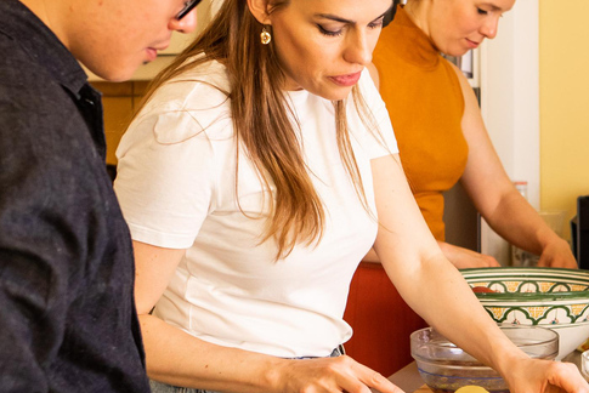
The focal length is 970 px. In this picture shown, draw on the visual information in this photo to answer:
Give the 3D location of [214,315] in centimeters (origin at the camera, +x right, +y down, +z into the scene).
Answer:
(-10, 14, 116)

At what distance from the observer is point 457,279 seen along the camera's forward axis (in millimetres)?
1359

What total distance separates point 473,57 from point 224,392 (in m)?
2.11

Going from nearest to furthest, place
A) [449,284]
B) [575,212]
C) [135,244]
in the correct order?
[135,244]
[449,284]
[575,212]

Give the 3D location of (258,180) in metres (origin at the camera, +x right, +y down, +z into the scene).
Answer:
(-0.04, -0.02, 1.15)

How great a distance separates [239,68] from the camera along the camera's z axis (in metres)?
1.22

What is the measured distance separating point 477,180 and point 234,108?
139cm

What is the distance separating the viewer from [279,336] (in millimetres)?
1178

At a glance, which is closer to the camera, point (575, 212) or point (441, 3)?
point (441, 3)

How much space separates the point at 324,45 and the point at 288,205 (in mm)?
202

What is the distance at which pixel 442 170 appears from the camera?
7.26 feet

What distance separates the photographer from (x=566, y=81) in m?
3.00

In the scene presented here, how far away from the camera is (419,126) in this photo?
7.12 feet

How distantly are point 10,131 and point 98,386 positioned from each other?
23 cm

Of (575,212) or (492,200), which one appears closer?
(492,200)

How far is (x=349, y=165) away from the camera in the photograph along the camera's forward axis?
50.1 inches

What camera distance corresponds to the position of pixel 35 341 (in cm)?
62

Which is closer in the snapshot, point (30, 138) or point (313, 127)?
point (30, 138)

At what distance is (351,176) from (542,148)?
6.30ft

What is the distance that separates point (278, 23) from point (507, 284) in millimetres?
713

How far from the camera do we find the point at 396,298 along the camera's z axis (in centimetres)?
179

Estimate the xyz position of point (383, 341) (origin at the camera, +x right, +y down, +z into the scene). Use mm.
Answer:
(163, 266, 1772)

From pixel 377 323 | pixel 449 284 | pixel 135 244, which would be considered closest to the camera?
pixel 135 244
